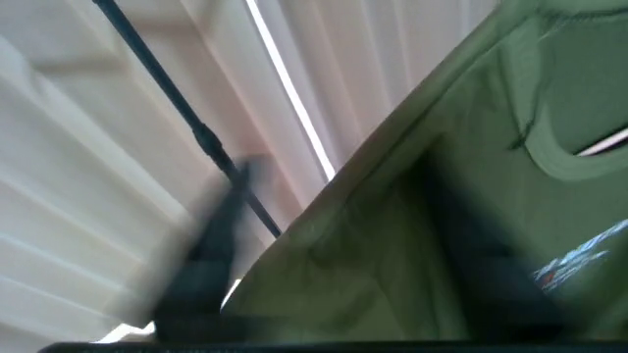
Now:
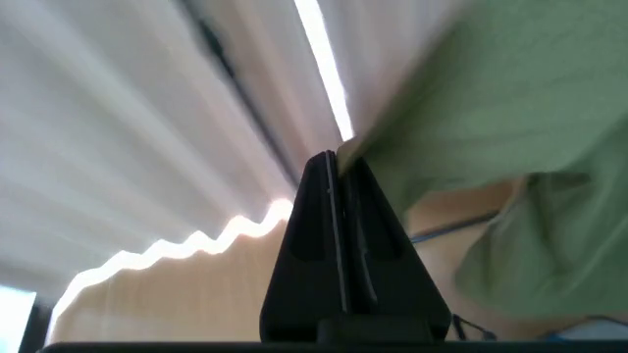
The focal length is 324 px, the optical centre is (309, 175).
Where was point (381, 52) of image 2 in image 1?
[364, 133]
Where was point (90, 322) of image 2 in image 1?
out of view
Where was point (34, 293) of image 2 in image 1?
out of view
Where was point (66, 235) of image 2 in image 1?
[73, 302]
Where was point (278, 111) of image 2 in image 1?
[274, 185]
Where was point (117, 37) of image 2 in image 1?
[132, 132]
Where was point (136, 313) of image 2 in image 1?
out of view
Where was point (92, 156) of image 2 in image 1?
[104, 229]
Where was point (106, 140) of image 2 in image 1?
[117, 215]
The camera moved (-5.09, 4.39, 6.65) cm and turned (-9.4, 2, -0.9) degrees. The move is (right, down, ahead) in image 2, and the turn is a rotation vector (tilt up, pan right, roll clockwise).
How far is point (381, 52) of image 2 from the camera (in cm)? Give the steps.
Match in image 1: (364, 133)
Lens distortion: small
With the camera's turn undone = (364, 133) rotated by (9.4, -2, 0.9) degrees = (355, 78)
Shift in x = 355 - 381 = -26 px
Pixels from centre = 355 - 309 = 46 px
Depth = (focal length * move right - pixels from centre * move ahead) / shift = (324 * (-5.09) - 46 * 6.65) / (-26) = (-1649.16 - 305.9) / (-26) = -1955.06 / (-26) = 75.2 cm
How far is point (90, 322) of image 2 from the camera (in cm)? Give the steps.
Match in image 1: out of view, so can't triangulate
Depth ~ 125.5 cm
